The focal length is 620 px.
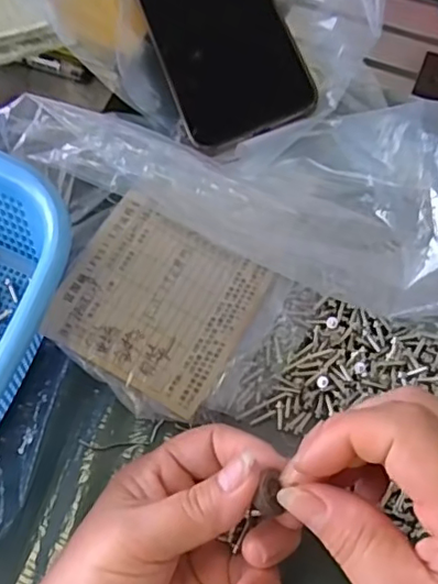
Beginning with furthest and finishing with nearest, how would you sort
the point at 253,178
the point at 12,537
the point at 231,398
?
the point at 253,178 > the point at 231,398 > the point at 12,537

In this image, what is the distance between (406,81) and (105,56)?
0.176 metres

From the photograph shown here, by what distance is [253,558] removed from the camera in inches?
9.14

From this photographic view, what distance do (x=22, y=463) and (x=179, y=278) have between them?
0.124 meters

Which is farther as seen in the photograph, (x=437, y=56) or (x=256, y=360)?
(x=437, y=56)

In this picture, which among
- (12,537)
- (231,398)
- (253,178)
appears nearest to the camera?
(12,537)

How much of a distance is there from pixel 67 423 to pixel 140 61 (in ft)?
0.740

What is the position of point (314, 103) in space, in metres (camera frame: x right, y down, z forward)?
(0.054, -0.106, 0.375)

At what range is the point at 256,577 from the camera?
0.230 meters

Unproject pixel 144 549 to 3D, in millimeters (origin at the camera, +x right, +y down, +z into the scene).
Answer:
(-29, 99, 229)

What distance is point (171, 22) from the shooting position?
1.338 ft

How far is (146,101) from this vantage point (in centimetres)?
38.5

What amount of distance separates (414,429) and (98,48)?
294 mm

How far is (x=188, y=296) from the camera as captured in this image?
321 mm

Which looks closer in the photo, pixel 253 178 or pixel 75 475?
pixel 75 475

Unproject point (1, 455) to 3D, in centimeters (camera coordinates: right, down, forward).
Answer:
(-11.2, 8.4, 30.8)

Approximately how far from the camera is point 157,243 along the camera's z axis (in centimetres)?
33.1

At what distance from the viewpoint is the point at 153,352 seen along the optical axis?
0.305 meters

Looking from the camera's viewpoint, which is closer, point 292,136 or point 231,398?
point 231,398

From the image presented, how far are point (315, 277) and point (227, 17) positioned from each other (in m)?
0.174

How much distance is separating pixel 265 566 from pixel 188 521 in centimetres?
3.5

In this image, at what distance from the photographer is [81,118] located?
1.039ft

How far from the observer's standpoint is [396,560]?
20.4 cm
